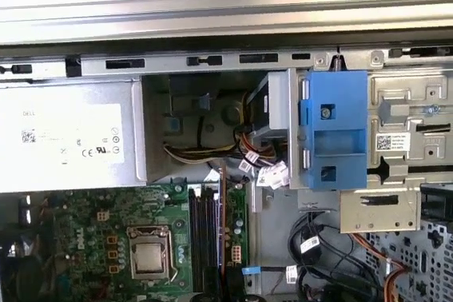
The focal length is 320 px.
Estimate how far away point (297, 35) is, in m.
0.210
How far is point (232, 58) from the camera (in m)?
0.218
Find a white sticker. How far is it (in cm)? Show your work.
Location: (397, 141)
Edge pixels: (376, 142), (410, 142)
Size in pixels = 410 − 376 = 34 px
Physical size ≈ 2.4 cm
Distance from the camera = focal length × physical size / size in pixels = 320 × 2.4 / 34 = 22.6 cm
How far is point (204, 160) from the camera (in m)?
0.377
